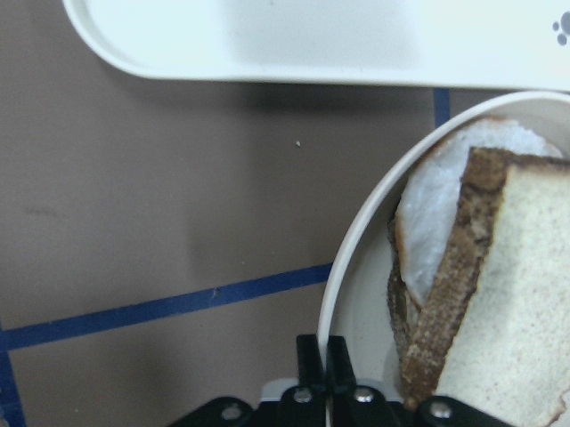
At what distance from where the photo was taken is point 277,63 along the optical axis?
21.8 cm

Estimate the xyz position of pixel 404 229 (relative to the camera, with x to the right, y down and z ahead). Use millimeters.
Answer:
(48, 6, 170)

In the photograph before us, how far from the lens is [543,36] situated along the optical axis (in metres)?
0.270

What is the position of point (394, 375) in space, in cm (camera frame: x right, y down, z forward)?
(5.2, 7.8, 20.1)

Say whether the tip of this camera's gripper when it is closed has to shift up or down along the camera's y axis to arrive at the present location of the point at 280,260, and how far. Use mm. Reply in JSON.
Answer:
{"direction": "up", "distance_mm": 32}

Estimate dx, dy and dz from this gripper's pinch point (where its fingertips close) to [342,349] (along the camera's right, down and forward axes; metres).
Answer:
(0.007, -0.010, -0.015)

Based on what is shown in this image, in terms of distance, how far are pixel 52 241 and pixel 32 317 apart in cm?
3.8

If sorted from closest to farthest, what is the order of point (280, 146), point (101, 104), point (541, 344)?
point (541, 344), point (101, 104), point (280, 146)

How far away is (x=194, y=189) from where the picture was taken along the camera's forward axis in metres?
0.214

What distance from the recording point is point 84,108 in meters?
0.194

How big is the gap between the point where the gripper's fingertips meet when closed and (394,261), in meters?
0.058

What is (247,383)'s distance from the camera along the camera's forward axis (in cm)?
23.8

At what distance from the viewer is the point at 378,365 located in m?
0.197

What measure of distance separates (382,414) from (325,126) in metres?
0.162

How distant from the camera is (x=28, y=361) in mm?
200

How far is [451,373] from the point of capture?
160 millimetres

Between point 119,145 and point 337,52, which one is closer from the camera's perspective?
point 119,145

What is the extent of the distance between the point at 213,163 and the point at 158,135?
30 millimetres

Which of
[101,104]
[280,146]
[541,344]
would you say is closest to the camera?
[541,344]

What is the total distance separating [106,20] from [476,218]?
18.3 centimetres

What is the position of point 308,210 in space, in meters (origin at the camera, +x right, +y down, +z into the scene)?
(0.012, -0.003, 0.236)

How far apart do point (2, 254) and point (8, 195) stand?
0.028m

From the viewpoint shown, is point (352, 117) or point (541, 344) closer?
point (541, 344)

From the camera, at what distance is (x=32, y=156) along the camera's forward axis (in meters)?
0.190

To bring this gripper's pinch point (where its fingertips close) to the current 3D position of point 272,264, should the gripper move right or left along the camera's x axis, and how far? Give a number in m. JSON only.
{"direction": "left", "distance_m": 0.021}

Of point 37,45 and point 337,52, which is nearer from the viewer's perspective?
point 37,45

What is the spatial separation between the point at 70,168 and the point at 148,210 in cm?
4.0
